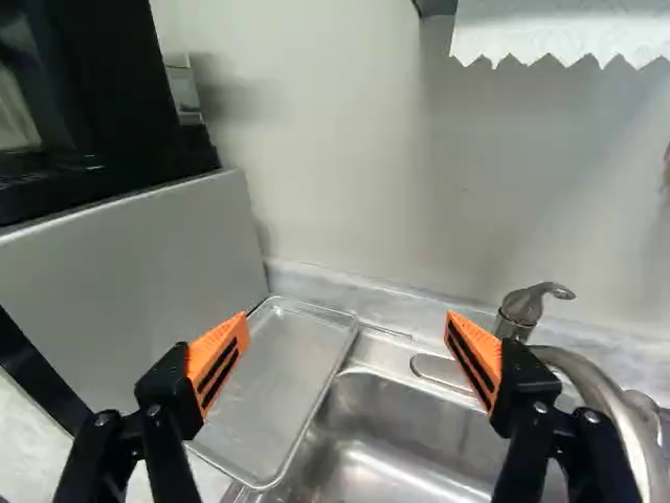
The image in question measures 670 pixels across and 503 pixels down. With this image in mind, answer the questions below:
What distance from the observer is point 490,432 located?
392 mm

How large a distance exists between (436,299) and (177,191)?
0.466 meters

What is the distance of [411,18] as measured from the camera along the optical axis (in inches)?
12.55

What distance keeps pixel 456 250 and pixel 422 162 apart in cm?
16.5

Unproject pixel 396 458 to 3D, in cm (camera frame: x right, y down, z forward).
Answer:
(10.2, 38.0, 47.9)

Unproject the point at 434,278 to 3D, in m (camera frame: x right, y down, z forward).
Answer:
(0.178, 0.031, 0.485)

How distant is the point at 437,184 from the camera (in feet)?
1.330

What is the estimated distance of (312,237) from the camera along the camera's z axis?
54.5cm

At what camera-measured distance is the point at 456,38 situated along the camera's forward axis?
0.171 metres

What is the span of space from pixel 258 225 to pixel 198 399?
507mm

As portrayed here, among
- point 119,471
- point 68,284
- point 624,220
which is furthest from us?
point 624,220

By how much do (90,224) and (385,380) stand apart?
1.504 feet

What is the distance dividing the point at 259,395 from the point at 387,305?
28.9cm

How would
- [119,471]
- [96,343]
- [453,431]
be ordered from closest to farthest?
1. [119,471]
2. [96,343]
3. [453,431]

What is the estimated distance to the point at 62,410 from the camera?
26.5cm

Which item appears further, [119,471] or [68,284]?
[68,284]

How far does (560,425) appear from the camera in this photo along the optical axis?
0.099 meters

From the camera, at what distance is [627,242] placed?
346 millimetres

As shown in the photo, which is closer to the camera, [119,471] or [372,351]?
[119,471]

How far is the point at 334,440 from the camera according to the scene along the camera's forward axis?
0.485 m

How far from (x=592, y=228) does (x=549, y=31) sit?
1.052ft

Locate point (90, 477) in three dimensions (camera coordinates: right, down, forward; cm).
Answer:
(-8.5, 7.3, 7.9)

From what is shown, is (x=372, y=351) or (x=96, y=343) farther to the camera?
(x=372, y=351)
